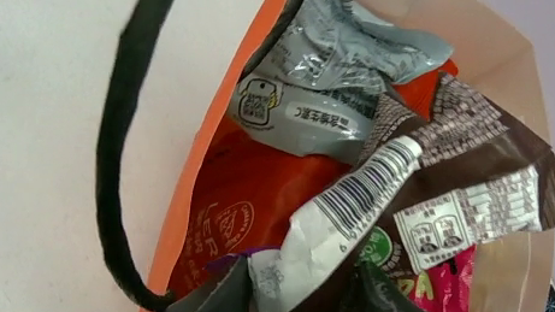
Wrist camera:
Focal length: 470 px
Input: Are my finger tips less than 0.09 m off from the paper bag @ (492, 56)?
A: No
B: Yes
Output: A
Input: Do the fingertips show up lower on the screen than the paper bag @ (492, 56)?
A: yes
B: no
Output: A
